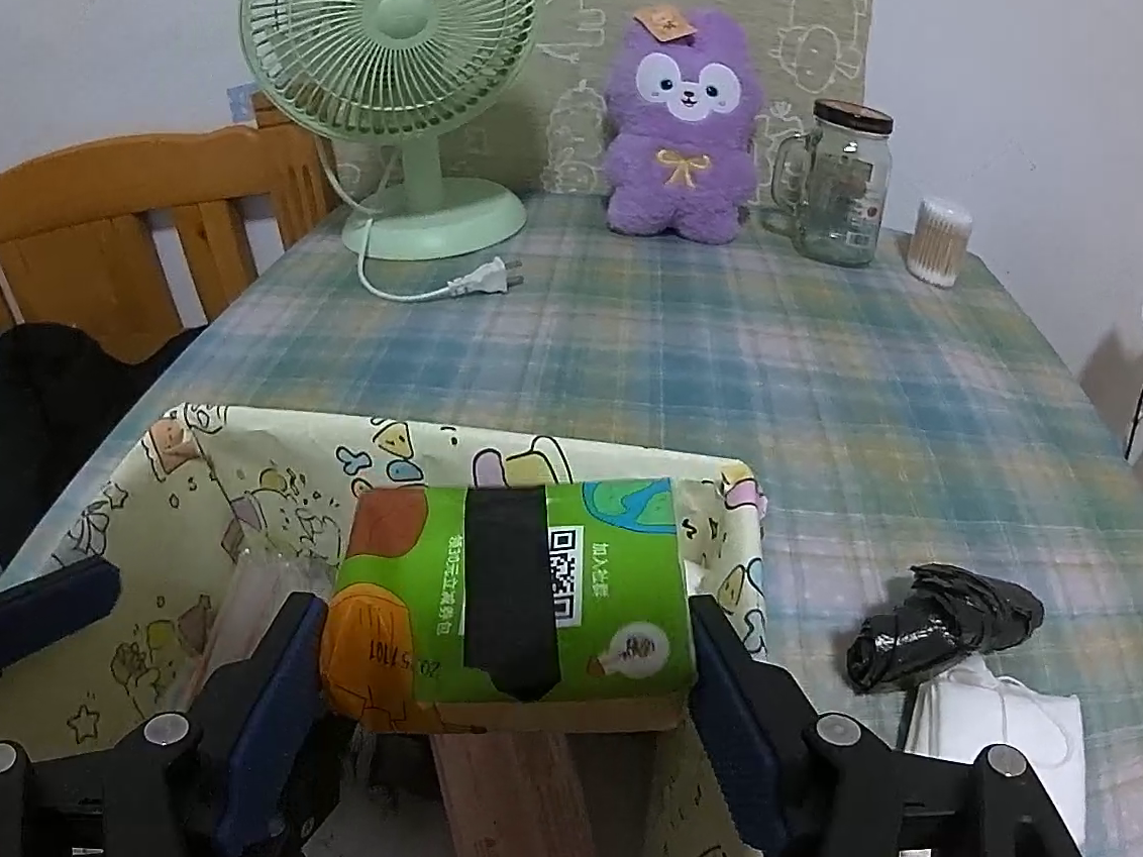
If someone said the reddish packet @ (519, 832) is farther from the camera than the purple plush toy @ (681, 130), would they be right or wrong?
wrong

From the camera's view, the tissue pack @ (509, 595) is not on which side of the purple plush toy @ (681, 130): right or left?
right

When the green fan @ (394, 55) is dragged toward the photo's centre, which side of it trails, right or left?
left

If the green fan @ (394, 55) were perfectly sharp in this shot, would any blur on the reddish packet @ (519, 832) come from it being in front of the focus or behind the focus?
in front of the focus

